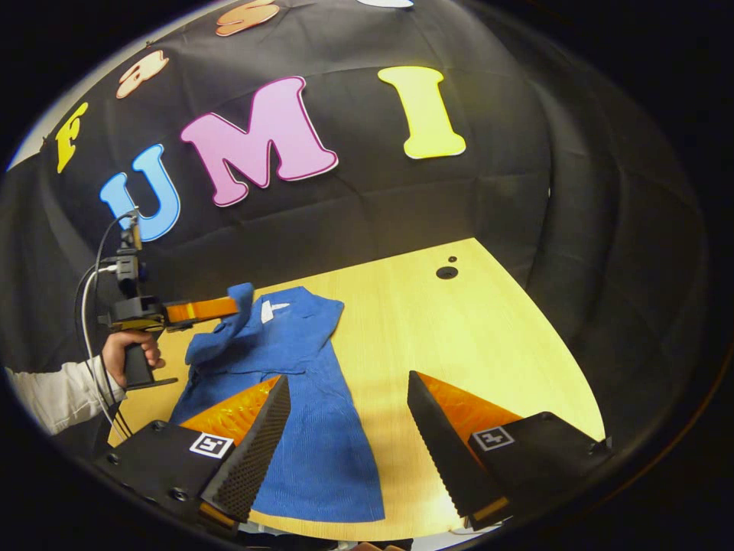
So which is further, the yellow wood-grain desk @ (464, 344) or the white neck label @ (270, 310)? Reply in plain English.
Between the yellow wood-grain desk @ (464, 344) and the white neck label @ (270, 310), the object deeper in the scene is the white neck label.

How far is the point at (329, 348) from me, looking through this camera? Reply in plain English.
The point at (329, 348) is at a depth of 45.7 centimeters.

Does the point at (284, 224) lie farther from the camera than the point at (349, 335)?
yes

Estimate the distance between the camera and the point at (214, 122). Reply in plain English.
The distance from the camera to the point at (214, 122) comes out to 38.4 centimeters.

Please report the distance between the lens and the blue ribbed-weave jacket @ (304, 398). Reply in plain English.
From the look of it, the blue ribbed-weave jacket @ (304, 398) is 36.3 centimeters from the camera.

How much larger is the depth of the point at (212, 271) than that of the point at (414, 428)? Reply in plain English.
The point at (212, 271) is more remote from the camera than the point at (414, 428) by 42.2 centimeters.

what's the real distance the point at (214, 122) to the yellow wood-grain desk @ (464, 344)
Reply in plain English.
A straight line from the point at (214, 122) to the yellow wood-grain desk @ (464, 344) would be 75.3 centimeters long.

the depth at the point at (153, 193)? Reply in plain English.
Seen from the camera, the point at (153, 193) lies at a depth of 47.1 centimeters.

